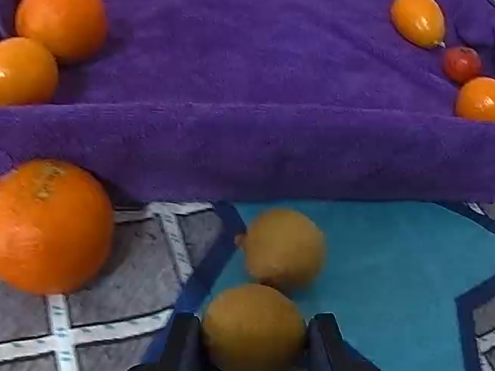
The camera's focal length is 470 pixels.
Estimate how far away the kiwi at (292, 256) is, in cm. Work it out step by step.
Real span ≈ 2.5 cm
Opposite edges: (249, 225), (318, 275)
Span in pixels = sqrt((318 - 249)^2 + (275 - 225)^2) = 85 px
Distance = focal length * real span / span in pixels = 470 * 2.5 / 85 = 13.8 cm
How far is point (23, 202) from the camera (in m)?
0.115
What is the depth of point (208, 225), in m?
0.155
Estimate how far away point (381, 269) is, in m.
0.158
